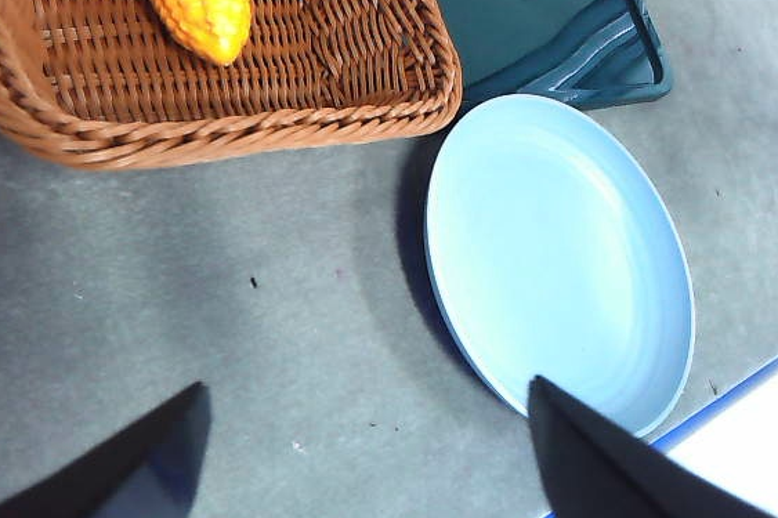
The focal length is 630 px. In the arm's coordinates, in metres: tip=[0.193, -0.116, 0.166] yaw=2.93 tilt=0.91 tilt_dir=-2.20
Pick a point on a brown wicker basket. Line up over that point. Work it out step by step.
Brown wicker basket: at (350, 61)
Going straight down, the gripper lands at: (195, 472)
Gap right in the image ≈ 0.046 m
Gap up in the image ≈ 0.193 m
Image right, in the arm's axes = (cos(yaw), sin(yaw)) = (cos(2.93), sin(2.93)) = (-0.978, 0.210)
Image up, in the arm's axes = (-sin(yaw), cos(yaw)) = (-0.210, -0.978)
Move = gap right × image right + gap up × image up = 0.046 × (-0.978, 0.210) + 0.193 × (-0.210, -0.978) = (-0.086, -0.179) m
New position = tip + move = (0.193, -0.116) + (-0.086, -0.179) = (0.107, -0.295) m
Length of the move = √((-0.086)² + (-0.179)²) = 0.199 m
Lined up already (within 0.02 m)? 0.199 ≥ 0.02, so no
